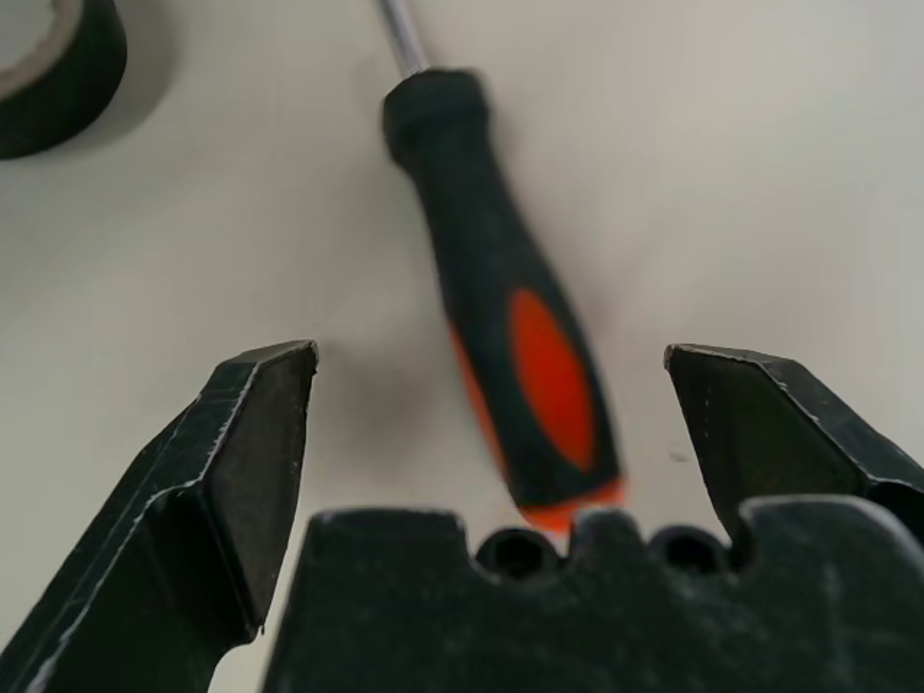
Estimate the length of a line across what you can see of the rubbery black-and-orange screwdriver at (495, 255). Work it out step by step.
True span ≈ 1.9 cm
Opposite edges: (440, 276), (535, 242)
Span in pixels = √((535 − 440)² + (276 − 242)²) = 101 px
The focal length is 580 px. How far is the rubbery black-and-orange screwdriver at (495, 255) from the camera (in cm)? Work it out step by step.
Depth = focal length × true span ÷ span in pixels = 580 × 1.9 ÷ 101 = 10.9 cm
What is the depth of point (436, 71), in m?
0.110
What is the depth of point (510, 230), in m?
0.106
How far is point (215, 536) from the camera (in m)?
0.060
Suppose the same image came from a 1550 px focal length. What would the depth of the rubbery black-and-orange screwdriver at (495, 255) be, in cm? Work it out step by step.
Depth = focal length × true span ÷ span in pixels = 1550 × 1.9 ÷ 101 = 29.2 cm
